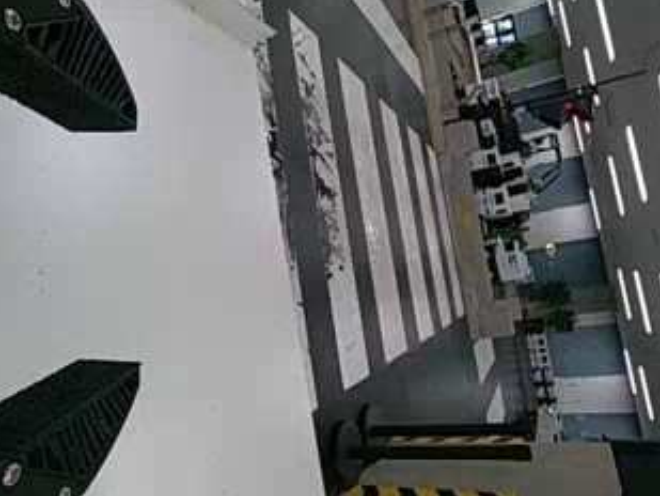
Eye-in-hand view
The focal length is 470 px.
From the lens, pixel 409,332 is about 385 cm away.
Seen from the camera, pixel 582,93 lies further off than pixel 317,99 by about 287 cm.
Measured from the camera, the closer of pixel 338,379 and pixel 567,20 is pixel 338,379.
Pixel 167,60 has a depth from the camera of 53 cm.
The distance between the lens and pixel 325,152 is 290 cm.
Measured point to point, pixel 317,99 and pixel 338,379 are 171 cm apart.
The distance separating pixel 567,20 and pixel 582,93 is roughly 699 cm.
